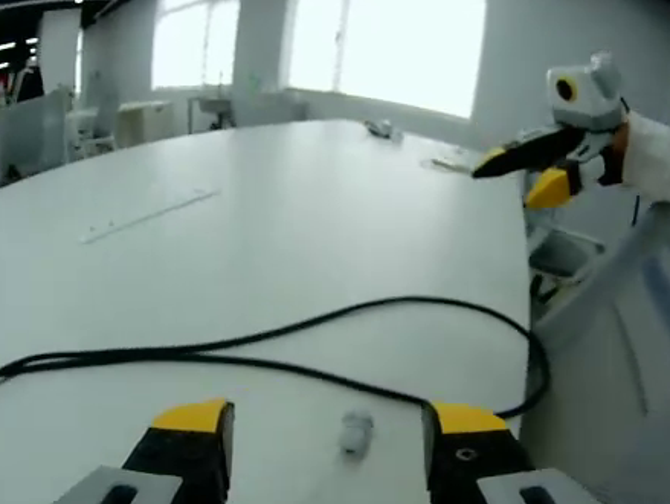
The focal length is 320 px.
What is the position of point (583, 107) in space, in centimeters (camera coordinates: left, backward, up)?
(-24.4, -22.3, 14.2)

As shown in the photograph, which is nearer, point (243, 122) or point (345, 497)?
point (345, 497)

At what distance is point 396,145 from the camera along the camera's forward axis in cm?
135.3

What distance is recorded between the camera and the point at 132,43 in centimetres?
330.7

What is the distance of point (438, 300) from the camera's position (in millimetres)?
369

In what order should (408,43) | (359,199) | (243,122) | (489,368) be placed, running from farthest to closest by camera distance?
(408,43) > (243,122) > (359,199) > (489,368)

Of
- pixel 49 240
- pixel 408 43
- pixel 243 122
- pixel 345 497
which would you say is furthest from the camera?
pixel 408 43

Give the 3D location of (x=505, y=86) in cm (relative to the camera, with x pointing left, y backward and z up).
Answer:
(-121.2, -184.2, 117.4)

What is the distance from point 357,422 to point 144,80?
16.047 feet

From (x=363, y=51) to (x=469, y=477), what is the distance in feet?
9.068

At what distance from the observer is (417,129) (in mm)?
2315

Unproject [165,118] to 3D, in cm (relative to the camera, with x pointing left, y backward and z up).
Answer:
(176.9, -286.3, 141.7)

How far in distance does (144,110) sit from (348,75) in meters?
1.994

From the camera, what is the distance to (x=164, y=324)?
278 mm

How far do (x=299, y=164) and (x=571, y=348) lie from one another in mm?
759

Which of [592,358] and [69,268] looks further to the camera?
[69,268]

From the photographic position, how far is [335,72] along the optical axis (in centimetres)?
243.5

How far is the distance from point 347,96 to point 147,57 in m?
3.096

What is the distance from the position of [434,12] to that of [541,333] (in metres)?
2.483

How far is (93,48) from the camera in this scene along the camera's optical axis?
376.1 centimetres

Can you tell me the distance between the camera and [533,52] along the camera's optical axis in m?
1.628

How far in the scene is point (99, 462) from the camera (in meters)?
0.144

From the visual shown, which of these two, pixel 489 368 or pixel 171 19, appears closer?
pixel 489 368
